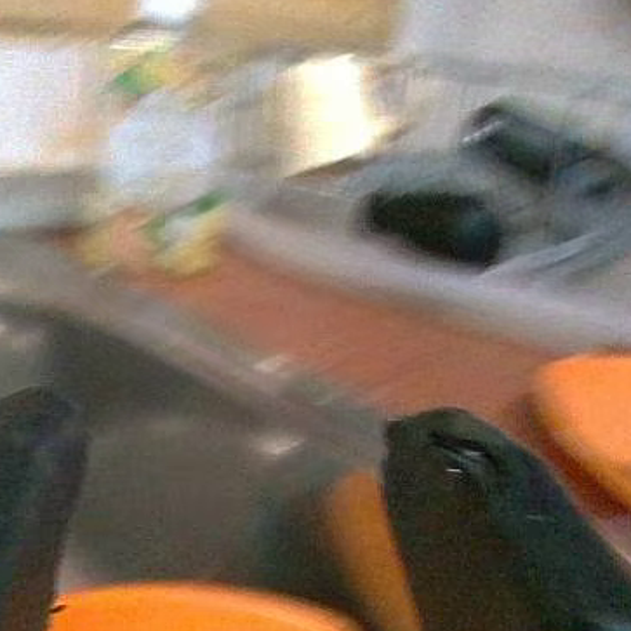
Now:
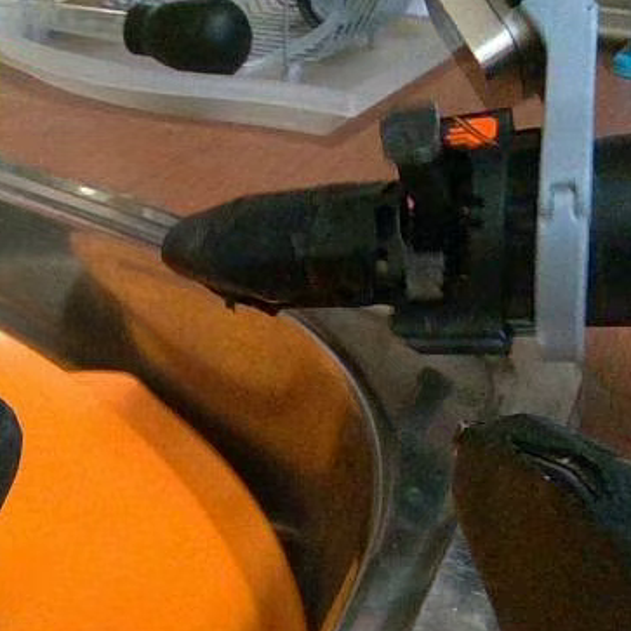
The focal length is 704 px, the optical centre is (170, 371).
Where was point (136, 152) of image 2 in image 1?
[360, 345]
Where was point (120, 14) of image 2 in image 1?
[352, 198]
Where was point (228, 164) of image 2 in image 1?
[473, 377]
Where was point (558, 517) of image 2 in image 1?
on the gripper
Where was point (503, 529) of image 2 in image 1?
on the gripper
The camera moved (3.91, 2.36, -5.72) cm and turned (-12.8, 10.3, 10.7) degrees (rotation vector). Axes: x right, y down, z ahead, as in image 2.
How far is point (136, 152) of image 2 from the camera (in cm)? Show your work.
Same point in image 1: (360, 345)
Lens distortion: small
Corrected for the turn = (360, 345) rotated by (12.8, -10.3, -10.7) degrees = (211, 163)
Parallax in x = 211 - 136 = 75 px
Pixels from centre = 211 - 170 = 41 px
Depth = (focal length * move right - pixels from centre * move ahead) / parallax = (704 * 3.91 - 41 * (-5.72)) / 75 = (2752.64 - (-234.52)) / 75 = 2987.16 / 75 = 39.8 cm
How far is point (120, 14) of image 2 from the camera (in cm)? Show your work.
Same point in image 1: (352, 198)
Lens distortion: small
Corrected for the turn = (352, 198) rotated by (12.8, -10.3, -10.7) degrees = (180, 4)
Parallax in x = 180 - 120 = 60 px
Pixels from centre = 180 - 170 = 10 px
Depth = (focal length * move right - pixels from centre * move ahead) / parallax = (704 * 3.91 - 10 * (-5.72)) / 60 = (2752.64 - (-57.2)) / 60 = 2809.84 / 60 = 46.8 cm
